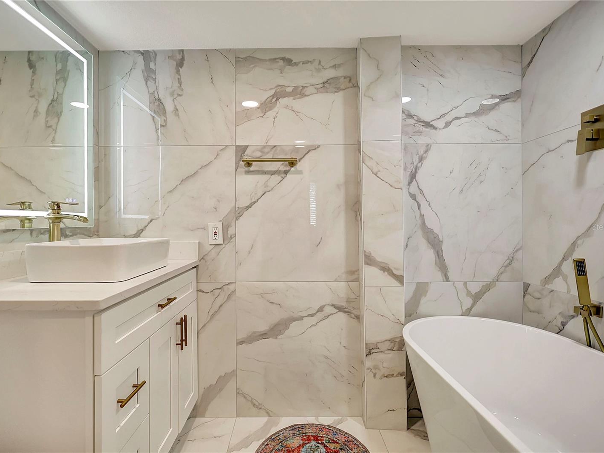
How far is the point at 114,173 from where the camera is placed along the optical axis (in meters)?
2.00

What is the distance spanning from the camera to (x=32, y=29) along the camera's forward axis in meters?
1.44

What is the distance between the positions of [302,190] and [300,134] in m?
0.34

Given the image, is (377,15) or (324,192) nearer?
(377,15)

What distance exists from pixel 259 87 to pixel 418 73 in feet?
3.23

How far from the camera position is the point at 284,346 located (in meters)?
2.03

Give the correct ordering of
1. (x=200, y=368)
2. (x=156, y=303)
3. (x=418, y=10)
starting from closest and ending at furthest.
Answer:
(x=156, y=303) → (x=418, y=10) → (x=200, y=368)

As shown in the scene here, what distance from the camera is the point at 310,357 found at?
2035 mm

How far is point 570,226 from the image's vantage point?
5.67ft

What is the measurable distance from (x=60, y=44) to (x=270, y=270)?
1.61m

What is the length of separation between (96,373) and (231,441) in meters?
1.14

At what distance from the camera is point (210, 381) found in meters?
2.01

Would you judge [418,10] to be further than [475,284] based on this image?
No

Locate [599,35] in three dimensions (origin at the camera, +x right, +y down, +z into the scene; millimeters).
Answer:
(1362, -877, 1572)

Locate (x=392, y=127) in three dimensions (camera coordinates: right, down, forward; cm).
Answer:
(51, -56, 190)

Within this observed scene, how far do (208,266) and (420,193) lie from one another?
1.38 metres

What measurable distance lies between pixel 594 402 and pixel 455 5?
185 cm

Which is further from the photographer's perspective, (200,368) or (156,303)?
(200,368)

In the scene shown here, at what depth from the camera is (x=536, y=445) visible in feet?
4.96

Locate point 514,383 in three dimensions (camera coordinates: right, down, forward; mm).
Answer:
(1070, 795, 1716)

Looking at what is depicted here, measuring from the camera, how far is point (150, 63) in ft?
6.56

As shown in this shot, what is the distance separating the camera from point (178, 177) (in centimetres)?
201

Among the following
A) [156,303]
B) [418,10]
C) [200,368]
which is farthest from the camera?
[200,368]
